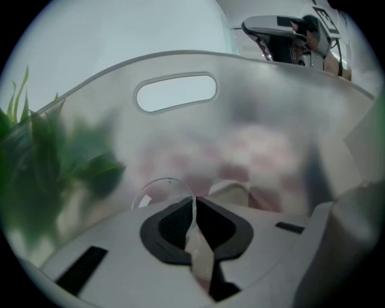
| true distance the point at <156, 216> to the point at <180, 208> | 24mm |
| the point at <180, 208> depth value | 77mm |
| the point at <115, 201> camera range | 106mm |
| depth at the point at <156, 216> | 60mm |
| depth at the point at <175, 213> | 69mm |
